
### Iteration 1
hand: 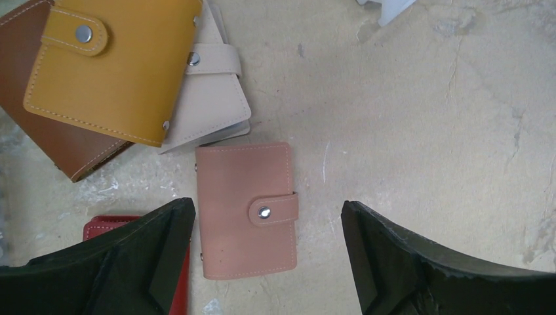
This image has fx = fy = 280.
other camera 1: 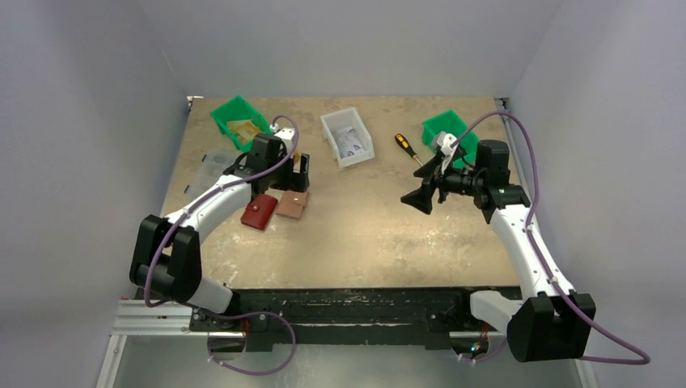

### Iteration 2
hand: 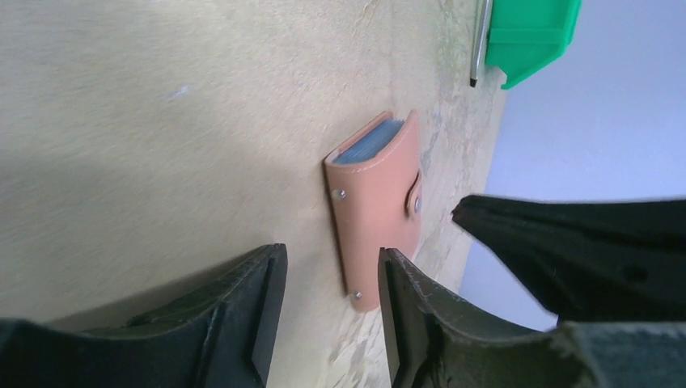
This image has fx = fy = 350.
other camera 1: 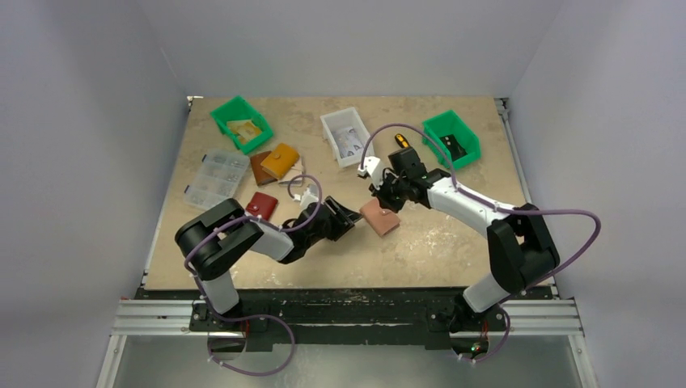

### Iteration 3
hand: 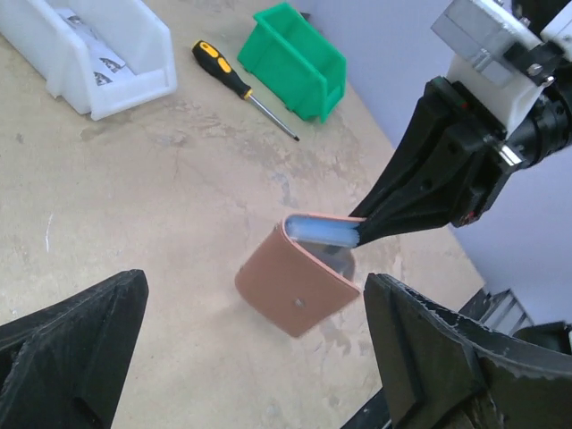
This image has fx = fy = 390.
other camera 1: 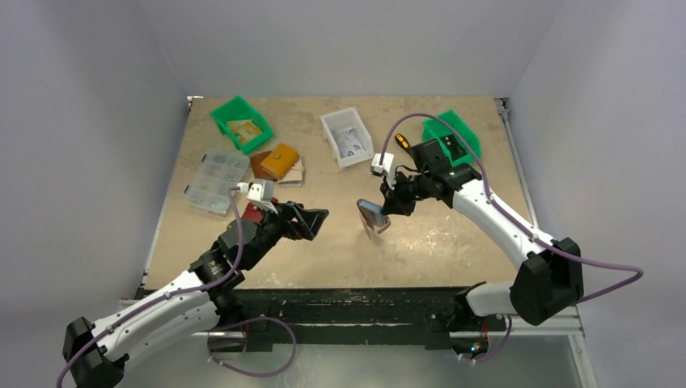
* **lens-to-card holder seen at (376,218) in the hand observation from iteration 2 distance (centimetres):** 18
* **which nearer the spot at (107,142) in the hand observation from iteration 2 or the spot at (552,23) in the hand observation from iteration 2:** spot at (107,142) in the hand observation from iteration 2
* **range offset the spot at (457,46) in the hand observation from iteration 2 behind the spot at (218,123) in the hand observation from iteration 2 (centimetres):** 20
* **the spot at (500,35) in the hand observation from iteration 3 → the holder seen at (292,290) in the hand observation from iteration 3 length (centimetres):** 20
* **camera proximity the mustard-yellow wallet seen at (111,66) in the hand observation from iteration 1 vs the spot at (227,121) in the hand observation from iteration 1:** mustard-yellow wallet seen at (111,66) in the hand observation from iteration 1
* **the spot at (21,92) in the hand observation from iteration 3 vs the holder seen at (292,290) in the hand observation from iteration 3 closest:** holder seen at (292,290) in the hand observation from iteration 3
